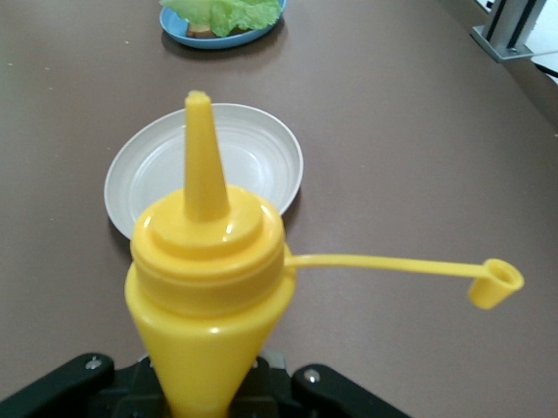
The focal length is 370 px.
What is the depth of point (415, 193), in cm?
35.6
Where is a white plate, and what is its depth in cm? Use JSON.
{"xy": [262, 159], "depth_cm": 39.5}
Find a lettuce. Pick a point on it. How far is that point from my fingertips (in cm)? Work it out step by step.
Where the fingertips would meet: at (228, 336), depth ≈ 16.4 cm
Lettuce: at (255, 10), depth ≈ 53.5 cm
Forward = object depth - fingertip depth = 53.5 - 16.4 = 37.1 cm
Right of the fingertips ≈ 1.5 cm
Down from the fingertips ≈ -33.7 cm
Total distance = √(forward² + right² + down²) = √(37.1² + 1.5² + (-33.7)²) = 50.1 cm
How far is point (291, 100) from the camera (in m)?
0.462
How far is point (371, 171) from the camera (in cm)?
37.8
